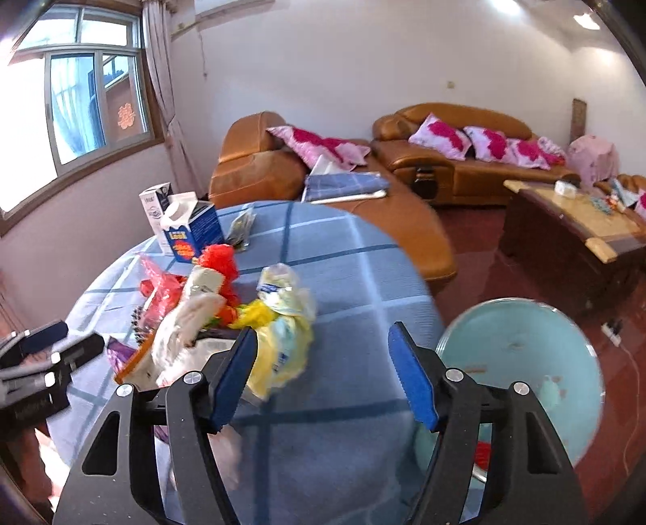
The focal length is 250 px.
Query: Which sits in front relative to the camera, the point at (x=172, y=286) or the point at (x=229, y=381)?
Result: point at (x=229, y=381)
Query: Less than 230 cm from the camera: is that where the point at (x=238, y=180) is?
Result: Yep
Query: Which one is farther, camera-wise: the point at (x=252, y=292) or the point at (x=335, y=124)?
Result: point at (x=335, y=124)
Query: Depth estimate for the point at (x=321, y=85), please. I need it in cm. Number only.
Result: 199.1
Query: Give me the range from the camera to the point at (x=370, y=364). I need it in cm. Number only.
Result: 18.8
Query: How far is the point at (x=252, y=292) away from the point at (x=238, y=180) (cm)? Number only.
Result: 94.5
